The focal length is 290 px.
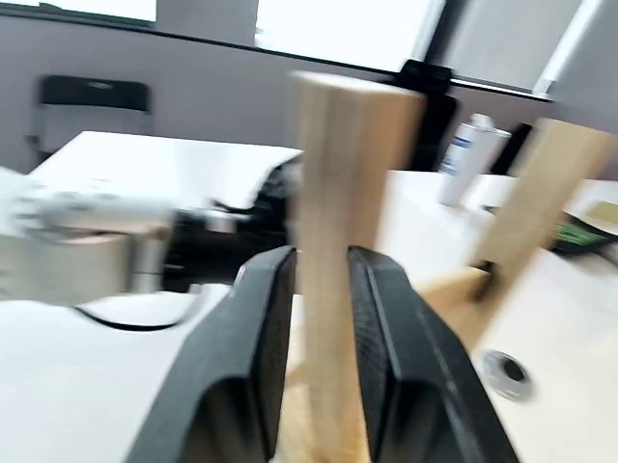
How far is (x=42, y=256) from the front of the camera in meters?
0.154

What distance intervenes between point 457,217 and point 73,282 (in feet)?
2.000

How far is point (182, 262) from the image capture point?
0.193 metres

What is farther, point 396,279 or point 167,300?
point 167,300

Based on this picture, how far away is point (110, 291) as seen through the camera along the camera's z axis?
0.177 metres

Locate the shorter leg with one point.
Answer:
[328, 270]

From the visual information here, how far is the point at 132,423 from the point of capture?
20.4cm

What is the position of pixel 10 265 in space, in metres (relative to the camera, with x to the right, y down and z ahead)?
(-0.163, 0.011, 0.155)

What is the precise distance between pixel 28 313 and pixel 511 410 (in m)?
0.436

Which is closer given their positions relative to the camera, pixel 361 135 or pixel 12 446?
pixel 361 135

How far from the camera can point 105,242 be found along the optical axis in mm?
161

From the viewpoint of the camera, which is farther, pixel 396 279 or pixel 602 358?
pixel 602 358

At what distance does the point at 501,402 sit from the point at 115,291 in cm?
31.9

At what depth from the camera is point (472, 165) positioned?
0.611 meters

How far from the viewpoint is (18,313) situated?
26.0cm

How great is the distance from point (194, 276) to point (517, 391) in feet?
0.992

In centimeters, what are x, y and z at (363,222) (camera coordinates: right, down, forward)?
(1.7, -0.8, 10.4)

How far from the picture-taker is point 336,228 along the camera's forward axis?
0.346 feet
